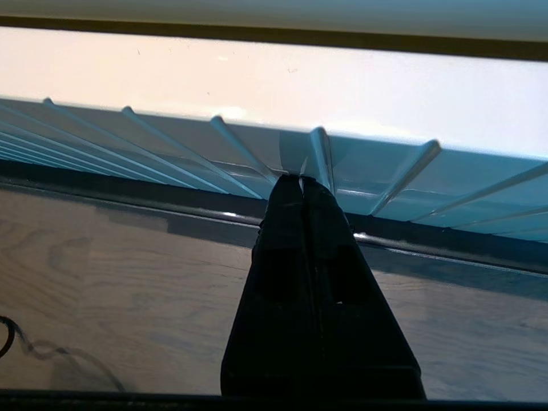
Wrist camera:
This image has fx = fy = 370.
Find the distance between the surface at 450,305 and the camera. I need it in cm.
Around 45.2 centimeters.

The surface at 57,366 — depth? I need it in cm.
The camera is 53.0 centimeters from the surface at 57,366.

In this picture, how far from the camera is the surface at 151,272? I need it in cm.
That's 52.1 centimeters.

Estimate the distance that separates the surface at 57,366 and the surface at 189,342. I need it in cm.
Roughly 21.1 centimeters in a straight line.

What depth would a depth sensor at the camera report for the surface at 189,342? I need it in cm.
Somewhere near 50.2 centimeters.

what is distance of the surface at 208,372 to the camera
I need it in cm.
Depth: 49.4 centimeters.

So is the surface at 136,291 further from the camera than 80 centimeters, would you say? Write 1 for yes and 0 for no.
0

